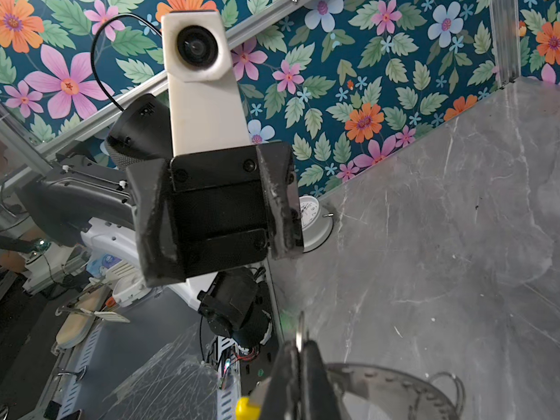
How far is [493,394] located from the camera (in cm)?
34.5

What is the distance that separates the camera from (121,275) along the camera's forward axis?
83.9cm

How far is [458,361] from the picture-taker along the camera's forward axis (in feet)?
1.26

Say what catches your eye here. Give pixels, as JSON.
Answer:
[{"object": "small split ring", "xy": [436, 399]}]

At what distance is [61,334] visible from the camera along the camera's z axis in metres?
0.81

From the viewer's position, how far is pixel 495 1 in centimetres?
63.1

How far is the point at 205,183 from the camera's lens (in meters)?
0.18

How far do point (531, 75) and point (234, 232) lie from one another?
85.5 cm

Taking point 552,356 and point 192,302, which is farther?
point 192,302

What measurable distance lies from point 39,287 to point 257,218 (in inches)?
51.73

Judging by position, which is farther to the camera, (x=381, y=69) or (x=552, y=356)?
(x=381, y=69)

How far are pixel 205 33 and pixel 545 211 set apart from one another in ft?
1.75

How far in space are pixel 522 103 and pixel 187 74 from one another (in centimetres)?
73.9

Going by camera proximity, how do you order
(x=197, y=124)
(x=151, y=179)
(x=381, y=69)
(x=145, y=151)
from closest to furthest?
(x=151, y=179)
(x=197, y=124)
(x=145, y=151)
(x=381, y=69)

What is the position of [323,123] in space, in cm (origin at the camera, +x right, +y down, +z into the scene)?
(11.0, -20.0, 72.6)

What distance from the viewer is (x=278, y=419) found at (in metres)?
0.07

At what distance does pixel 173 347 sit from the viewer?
64.2cm

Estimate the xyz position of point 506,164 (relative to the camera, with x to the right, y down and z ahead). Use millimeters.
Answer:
(419, -79, 532)
